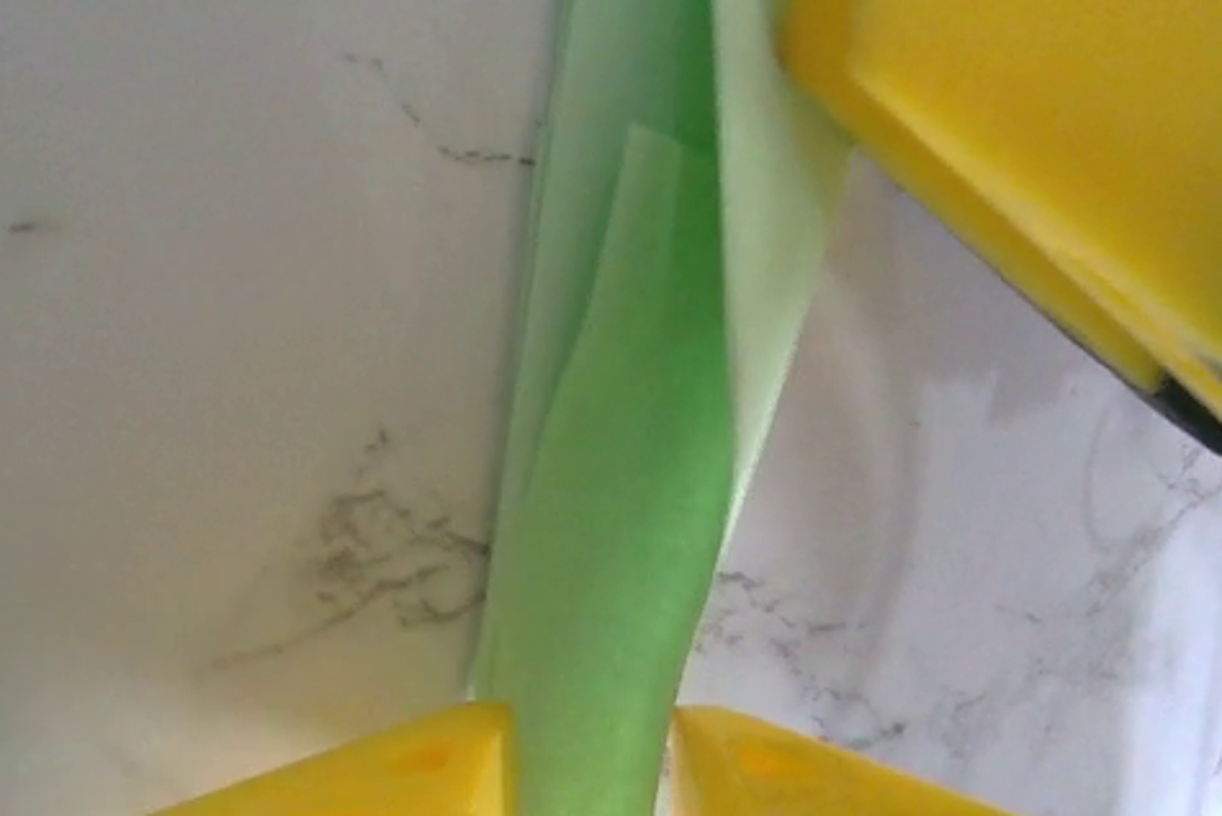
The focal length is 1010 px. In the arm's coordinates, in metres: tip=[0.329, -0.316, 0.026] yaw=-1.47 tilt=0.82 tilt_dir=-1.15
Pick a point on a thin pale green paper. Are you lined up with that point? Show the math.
Thin pale green paper: at (598, 565)
Where the gripper would land, going straight down: (553, 732)
Offset right in the picture ≈ 0.007 m
Offset up in the picture ≈ 0.015 m
Picture right, in the arm's axes = (cos(yaw), sin(yaw)) = (cos(-1.47), sin(-1.47)) = (0.101, -0.995)
Picture up, in the arm's axes = (-sin(yaw), cos(yaw)) = (0.995, 0.101)
Move = offset right * picture right + offset up * picture up = 0.007 * (0.101, -0.995) + 0.015 * (0.995, 0.101) = (0.016, -0.005) m
Goal = tip + move = (0.329, -0.316) + (0.016, -0.005) = (0.345, -0.321) m
Length of the move = sqrt(0.016^2 + (-0.005)^2) = 0.017 m
Lined up (within 0.02 m)? 0.017 < 0.02, so yes
